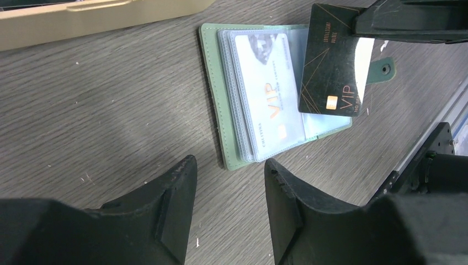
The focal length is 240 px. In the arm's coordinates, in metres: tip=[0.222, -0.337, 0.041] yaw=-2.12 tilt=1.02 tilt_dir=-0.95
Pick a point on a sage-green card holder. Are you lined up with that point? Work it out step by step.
Sage-green card holder: pixel (379, 74)
Where the gripper would land if it went straight down: (211, 159)
Gap right in the picture: about 0.150 m
Gap up in the picture: about 0.073 m
Picture right, in the arm's axes = (cos(yaw), sin(yaw)) = (cos(-2.12), sin(-2.12)) = (-0.522, -0.853)
Picture up, in the arm's axes = (-sin(yaw), cos(yaw)) = (0.853, -0.522)
Move = gap right * picture right + gap up * picture up = 0.150 * (-0.522, -0.853) + 0.073 * (0.853, -0.522) = (-0.016, -0.166) m
Goal = tip + move = (0.222, -0.337) + (-0.016, -0.166) = (0.206, -0.503) m
Length of the move = sqrt((-0.016)^2 + (-0.166)^2) = 0.167 m
Lined up (within 0.02 m)? 0.167 >= 0.02, so no
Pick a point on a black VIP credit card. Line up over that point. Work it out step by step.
Black VIP credit card: pixel (338, 52)
Where the gripper would land if it went straight down: (211, 159)
Gap right in the picture: about 0.094 m
Gap up in the picture: about 0.083 m
Picture right, in the arm's axes = (cos(yaw), sin(yaw)) = (cos(-2.12), sin(-2.12)) = (-0.522, -0.853)
Picture up, in the arm's axes = (-sin(yaw), cos(yaw)) = (0.853, -0.522)
Move = gap right * picture right + gap up * picture up = 0.094 * (-0.522, -0.853) + 0.083 * (0.853, -0.522) = (0.022, -0.124) m
Goal = tip + move = (0.222, -0.337) + (0.022, -0.124) = (0.244, -0.461) m
Length of the move = sqrt(0.022^2 + (-0.124)^2) = 0.126 m
Lined up to begin with (within 0.02 m)? 0.126 >= 0.02, so no
